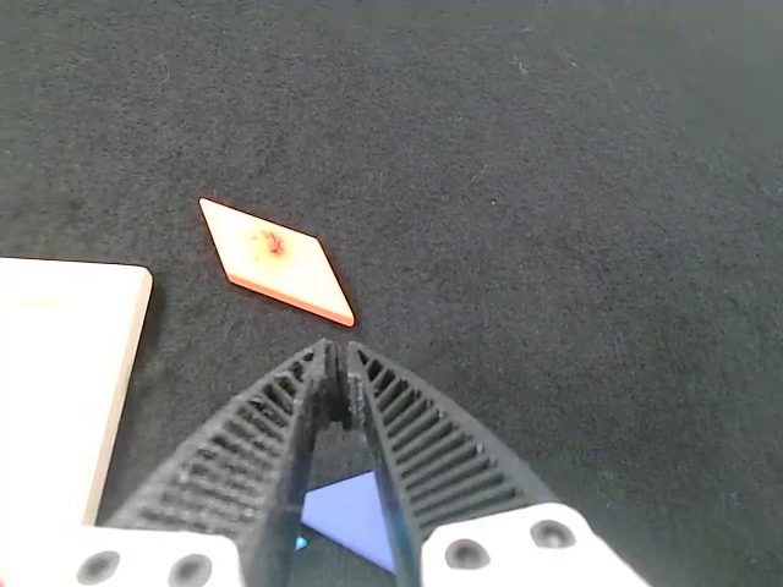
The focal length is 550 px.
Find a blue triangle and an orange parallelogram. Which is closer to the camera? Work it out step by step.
Blue triangle: at (349, 514), depth ~ 16.1 cm
Orange parallelogram: at (275, 259), depth ~ 20.0 cm
Depths: 16.1 < 20.0
Closer to the camera: blue triangle
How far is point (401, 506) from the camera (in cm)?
8.7
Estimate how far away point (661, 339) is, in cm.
20.6
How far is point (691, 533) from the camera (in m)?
0.173
